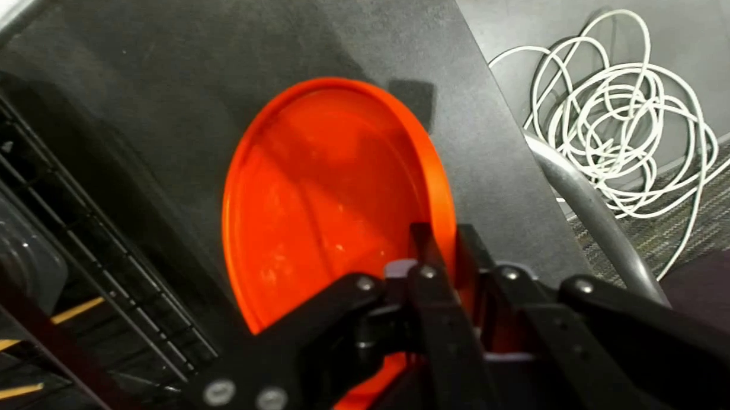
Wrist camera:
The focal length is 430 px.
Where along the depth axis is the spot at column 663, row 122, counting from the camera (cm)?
The spot at column 663, row 122 sits about 110.7 centimeters away.
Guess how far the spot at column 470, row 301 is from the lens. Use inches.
The camera is 5.6 inches from the spot at column 470, row 301.
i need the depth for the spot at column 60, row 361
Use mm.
I'd estimate 155 millimeters.
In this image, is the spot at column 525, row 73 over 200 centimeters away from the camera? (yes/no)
no
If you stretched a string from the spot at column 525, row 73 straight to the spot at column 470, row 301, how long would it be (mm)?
Around 1040 millimeters.
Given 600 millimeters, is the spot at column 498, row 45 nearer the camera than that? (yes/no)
no
